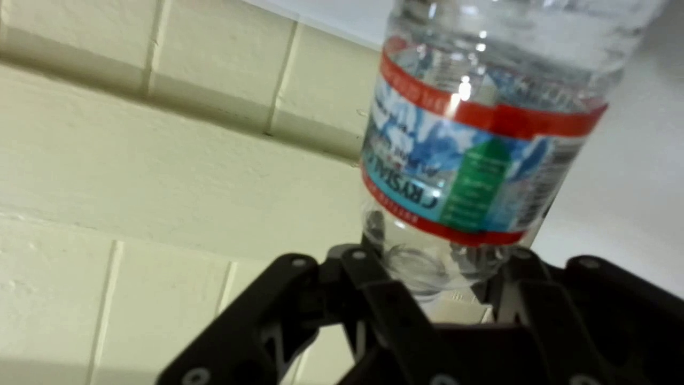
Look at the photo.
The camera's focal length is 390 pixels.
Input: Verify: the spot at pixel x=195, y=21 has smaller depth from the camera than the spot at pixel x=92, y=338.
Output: yes
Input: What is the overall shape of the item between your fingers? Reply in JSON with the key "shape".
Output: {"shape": "cylindrical"}
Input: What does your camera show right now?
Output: My black gripper is holding a clear plastic water bottle with a colourful label, with a cream-coloured wall in the background.
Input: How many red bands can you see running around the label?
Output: There are two red bands.
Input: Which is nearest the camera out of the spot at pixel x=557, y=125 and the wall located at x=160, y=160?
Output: The spot at pixel x=557, y=125 is the nearer one.
